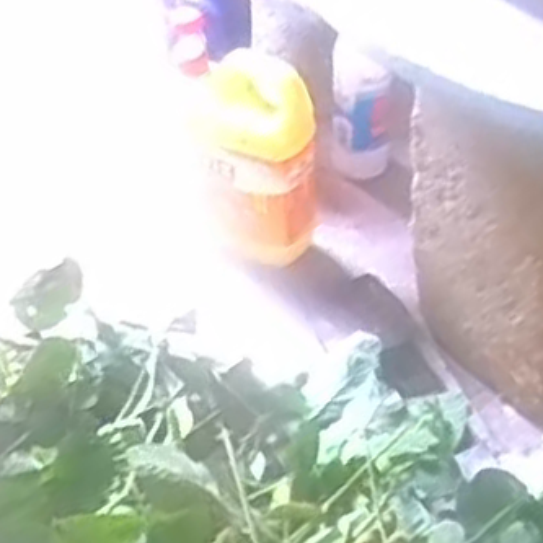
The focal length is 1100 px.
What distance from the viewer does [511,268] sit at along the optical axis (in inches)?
37.01

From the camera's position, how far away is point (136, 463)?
653mm

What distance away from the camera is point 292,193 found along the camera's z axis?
3.623 ft

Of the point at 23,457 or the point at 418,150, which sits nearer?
the point at 23,457

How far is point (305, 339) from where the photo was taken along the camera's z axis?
105.2cm

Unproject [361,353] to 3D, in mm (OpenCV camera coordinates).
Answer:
(83, 75, 1022)

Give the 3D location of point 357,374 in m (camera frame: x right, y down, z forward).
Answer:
(0.077, 0.090, 0.984)

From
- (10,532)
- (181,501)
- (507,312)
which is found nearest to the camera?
(181,501)

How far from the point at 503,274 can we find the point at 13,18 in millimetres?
708

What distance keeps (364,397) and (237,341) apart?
0.14 meters

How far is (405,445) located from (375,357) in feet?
0.41

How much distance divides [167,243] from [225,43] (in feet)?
0.90

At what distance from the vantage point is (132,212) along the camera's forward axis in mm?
1069

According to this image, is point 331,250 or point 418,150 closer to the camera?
point 418,150

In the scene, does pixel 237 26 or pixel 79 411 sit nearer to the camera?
pixel 79 411

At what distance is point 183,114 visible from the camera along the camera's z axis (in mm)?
1065

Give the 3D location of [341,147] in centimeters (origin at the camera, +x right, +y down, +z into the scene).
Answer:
(8.2, -14.6, 128.0)

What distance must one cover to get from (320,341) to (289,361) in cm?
3.7

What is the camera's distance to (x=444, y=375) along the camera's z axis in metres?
1.02

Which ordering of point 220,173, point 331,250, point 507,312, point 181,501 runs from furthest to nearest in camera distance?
point 331,250 → point 220,173 → point 507,312 → point 181,501

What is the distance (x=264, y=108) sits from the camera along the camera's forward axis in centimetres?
106.1

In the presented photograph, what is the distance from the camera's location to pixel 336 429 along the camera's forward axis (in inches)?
37.80

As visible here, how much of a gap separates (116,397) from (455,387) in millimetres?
320
